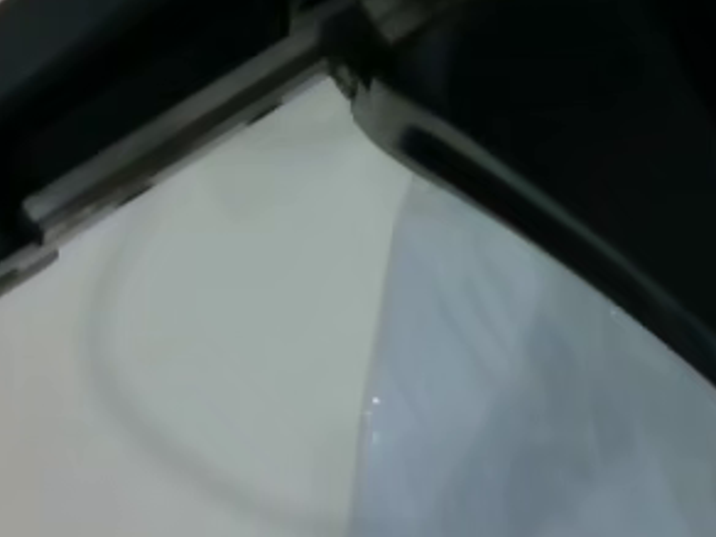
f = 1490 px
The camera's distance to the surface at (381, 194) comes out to 13.8 inches.
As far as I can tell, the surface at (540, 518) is 12.0 inches from the camera.
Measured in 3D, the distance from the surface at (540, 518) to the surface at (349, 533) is 1.7 inches.
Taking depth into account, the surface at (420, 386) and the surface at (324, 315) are 1.2 inches apart.
